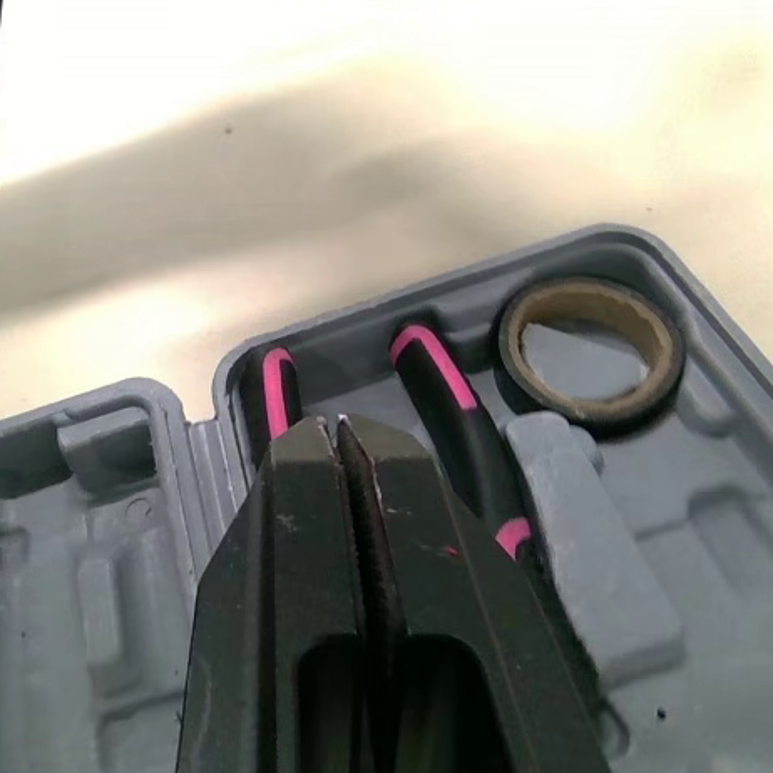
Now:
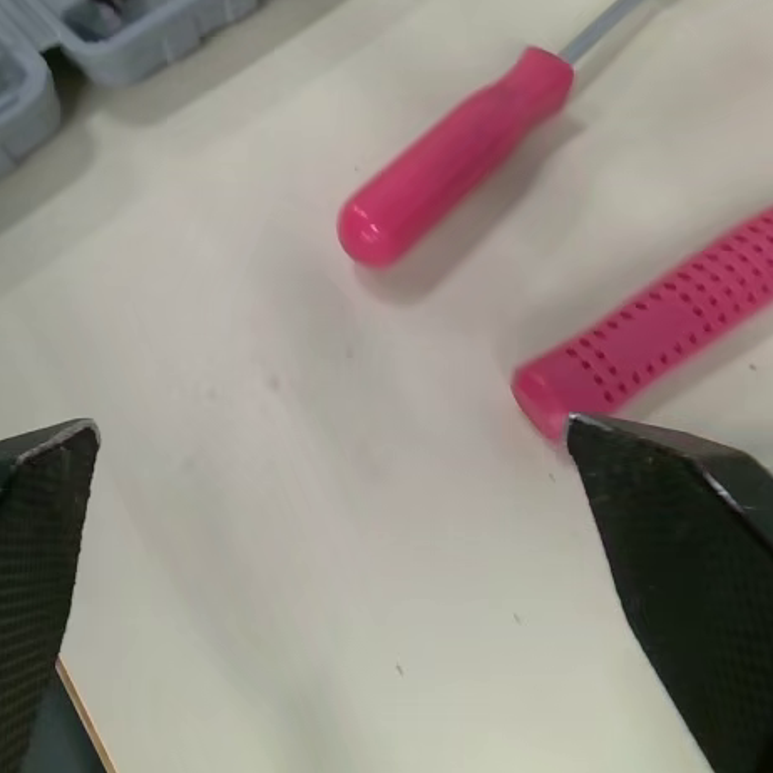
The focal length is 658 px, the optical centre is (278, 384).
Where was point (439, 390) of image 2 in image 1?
out of view
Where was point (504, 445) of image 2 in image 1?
out of view
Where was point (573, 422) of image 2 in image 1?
on the gripper
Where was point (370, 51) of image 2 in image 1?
out of view
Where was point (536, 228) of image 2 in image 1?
out of view
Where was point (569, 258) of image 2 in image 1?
out of view
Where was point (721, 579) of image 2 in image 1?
on the gripper
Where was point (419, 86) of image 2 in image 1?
out of view
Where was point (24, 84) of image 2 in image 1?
out of view
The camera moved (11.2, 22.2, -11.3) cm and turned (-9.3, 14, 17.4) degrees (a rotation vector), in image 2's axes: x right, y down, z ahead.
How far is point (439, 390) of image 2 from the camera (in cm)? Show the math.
In image 1: out of view, so can't triangulate
Depth by eye: about 17.5 cm
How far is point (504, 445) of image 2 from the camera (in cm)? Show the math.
In image 1: out of view, so can't triangulate
Depth by eye: about 16.8 cm
